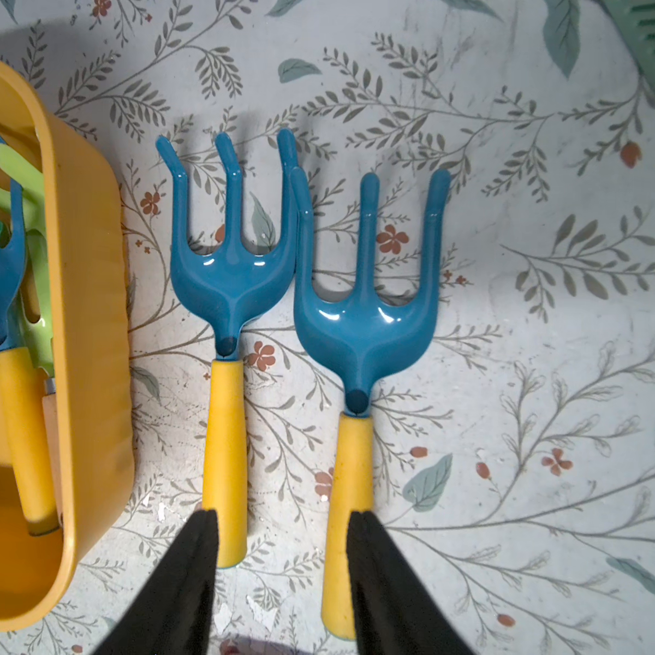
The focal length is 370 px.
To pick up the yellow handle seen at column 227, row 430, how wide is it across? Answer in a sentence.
I'd say 0.9 inches.
